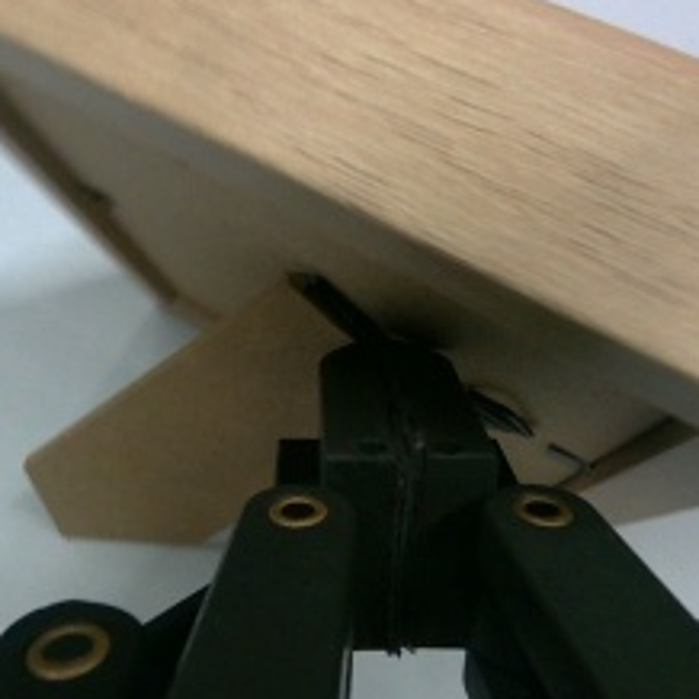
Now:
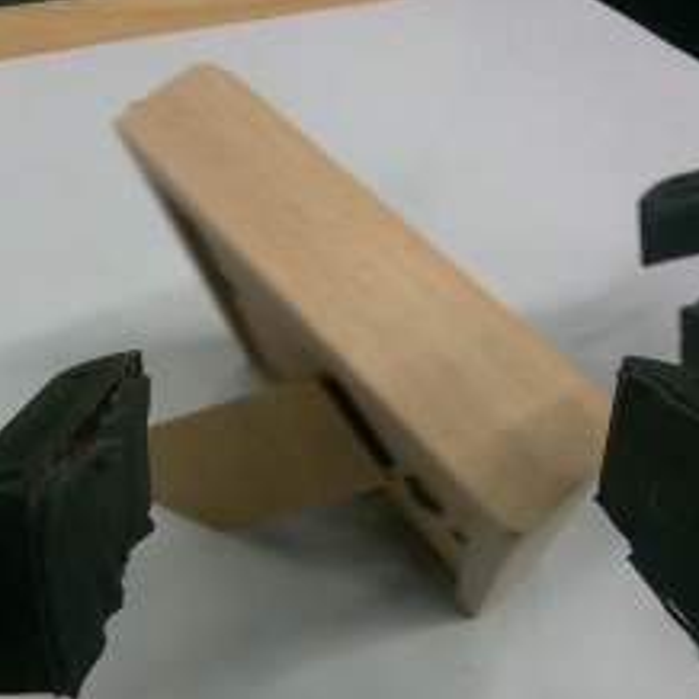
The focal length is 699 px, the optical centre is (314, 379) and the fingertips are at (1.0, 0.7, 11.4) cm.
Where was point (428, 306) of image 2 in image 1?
[496, 61]
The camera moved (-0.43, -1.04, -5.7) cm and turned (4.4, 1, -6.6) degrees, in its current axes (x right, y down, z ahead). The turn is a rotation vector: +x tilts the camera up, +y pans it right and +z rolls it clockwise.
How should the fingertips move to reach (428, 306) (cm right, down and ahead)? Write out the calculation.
Match in image 1: (496, 61)
Lens distortion: small
Corrected for the turn = (496, 61) rotated by (-4.4, -1, 6.6) degrees = (509, 146)
Disparity in y = 146 − 306 = -160 px
Pixels from centre = 146 − 379 = -233 px
Depth = (focal length × move down − pixels from centre × move ahead) / disparity = (699 × (-1.04) − (-233) × (-5.7)) / (-160) = (-726.96 − 1328.1) / (-160) = -2055.06 / (-160) = 12.8 cm
Right of the camera = (x − centre x) × depth / focal length = (428 − 314) × 12.8 / 699 = 2.1 cm
Down from the camera = (y − centre y) × depth / focal length = (306 − 379) × 12.8 / 699 = -1.3 cm
From the fingertips = (right, down, depth) − fingertips = (2.1, -1.3, 12.8) − (1.0, 0.7, 11.4) = (1.1, -2.0, 1.4) cm
Would the fingertips close on that exact spot? no
